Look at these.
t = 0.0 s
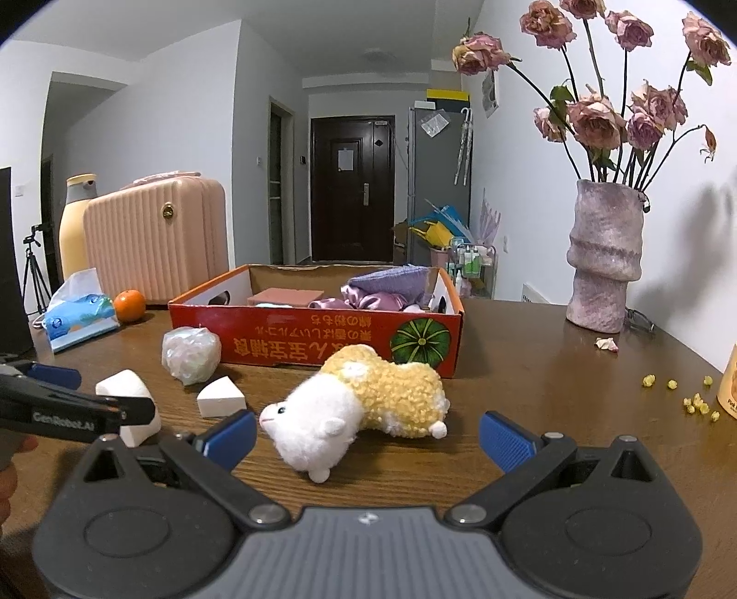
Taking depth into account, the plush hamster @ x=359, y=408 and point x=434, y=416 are 53 mm apart.
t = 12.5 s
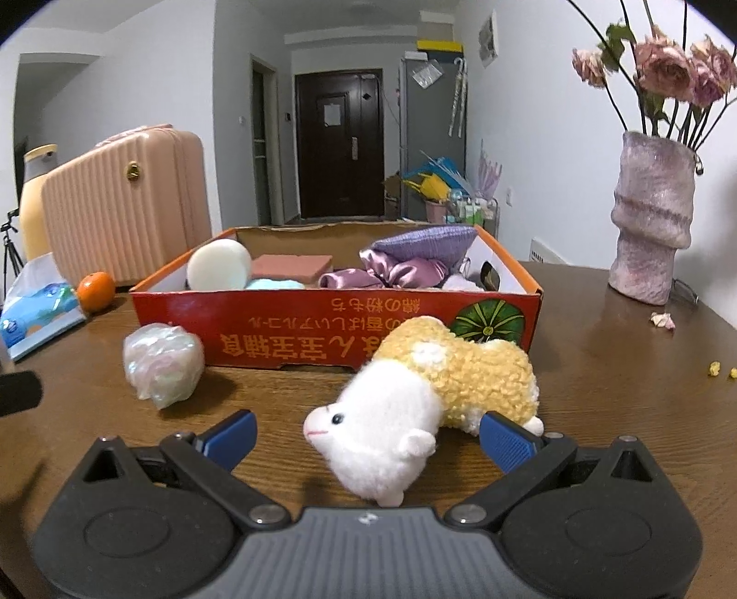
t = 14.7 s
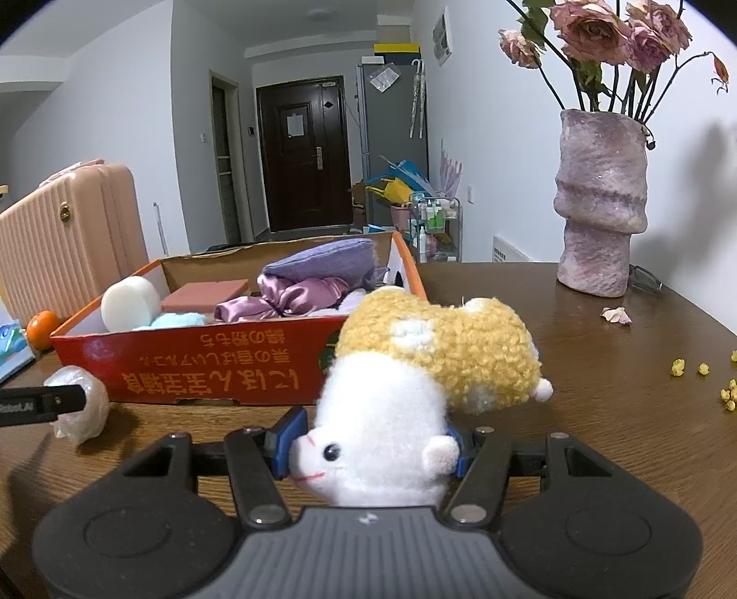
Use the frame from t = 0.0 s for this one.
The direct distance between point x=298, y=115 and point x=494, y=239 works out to 3400 mm.
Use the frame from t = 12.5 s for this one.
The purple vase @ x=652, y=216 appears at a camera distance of 321 mm.
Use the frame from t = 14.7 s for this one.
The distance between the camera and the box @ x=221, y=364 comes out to 219 mm.
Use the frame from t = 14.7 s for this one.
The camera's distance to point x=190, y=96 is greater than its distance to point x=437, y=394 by 2034 mm.
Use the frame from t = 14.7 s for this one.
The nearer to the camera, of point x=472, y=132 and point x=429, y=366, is point x=429, y=366.
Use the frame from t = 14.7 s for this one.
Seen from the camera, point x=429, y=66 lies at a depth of 1979 mm.
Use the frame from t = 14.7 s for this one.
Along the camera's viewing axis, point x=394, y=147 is 2584 mm out.
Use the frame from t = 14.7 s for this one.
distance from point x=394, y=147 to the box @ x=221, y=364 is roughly 2860 mm
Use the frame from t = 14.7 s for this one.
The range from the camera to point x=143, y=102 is 1823 mm.
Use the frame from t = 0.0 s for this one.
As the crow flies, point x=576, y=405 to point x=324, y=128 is 5004 mm.
